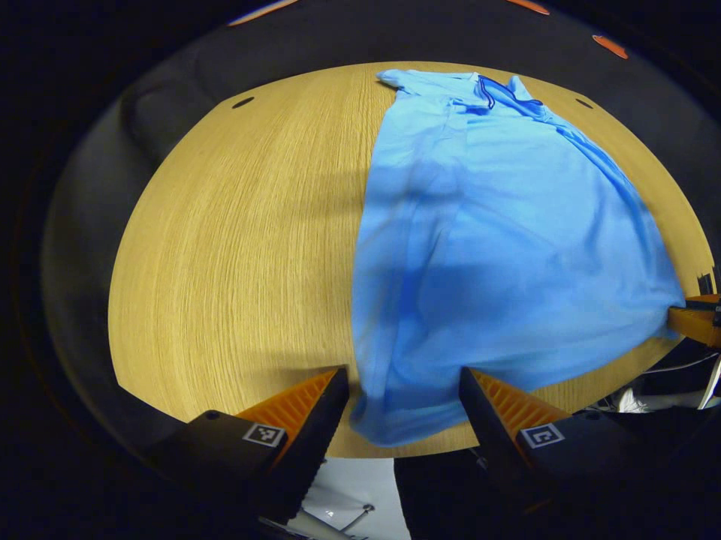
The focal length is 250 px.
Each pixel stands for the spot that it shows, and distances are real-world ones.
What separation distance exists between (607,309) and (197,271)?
14.78 inches

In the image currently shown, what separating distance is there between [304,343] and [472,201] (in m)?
0.177

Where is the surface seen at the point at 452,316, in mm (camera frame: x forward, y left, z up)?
(140, -57, -34)

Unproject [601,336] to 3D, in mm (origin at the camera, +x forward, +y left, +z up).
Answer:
(111, -188, -61)

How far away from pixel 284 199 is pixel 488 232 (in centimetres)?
17.9

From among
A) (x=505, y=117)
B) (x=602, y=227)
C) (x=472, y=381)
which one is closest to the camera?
(x=472, y=381)

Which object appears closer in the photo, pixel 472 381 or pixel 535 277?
pixel 472 381

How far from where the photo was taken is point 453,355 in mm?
132

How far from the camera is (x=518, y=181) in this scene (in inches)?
6.76

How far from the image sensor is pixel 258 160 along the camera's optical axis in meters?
0.244

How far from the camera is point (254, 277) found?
0.184 m

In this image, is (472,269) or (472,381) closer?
(472,381)

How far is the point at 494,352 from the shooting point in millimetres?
129

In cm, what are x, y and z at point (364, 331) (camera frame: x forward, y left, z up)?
(14.9, -0.2, -4.5)

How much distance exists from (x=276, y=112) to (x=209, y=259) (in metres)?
0.299

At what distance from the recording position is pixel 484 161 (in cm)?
18.5

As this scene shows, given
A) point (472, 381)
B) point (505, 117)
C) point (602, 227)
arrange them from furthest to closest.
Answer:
1. point (505, 117)
2. point (602, 227)
3. point (472, 381)

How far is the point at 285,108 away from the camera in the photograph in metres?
0.300

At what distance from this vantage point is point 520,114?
0.703 ft

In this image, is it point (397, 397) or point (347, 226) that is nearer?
point (397, 397)

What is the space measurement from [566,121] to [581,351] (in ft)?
1.190

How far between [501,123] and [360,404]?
36.2 centimetres

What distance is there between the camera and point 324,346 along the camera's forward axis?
0.156 m
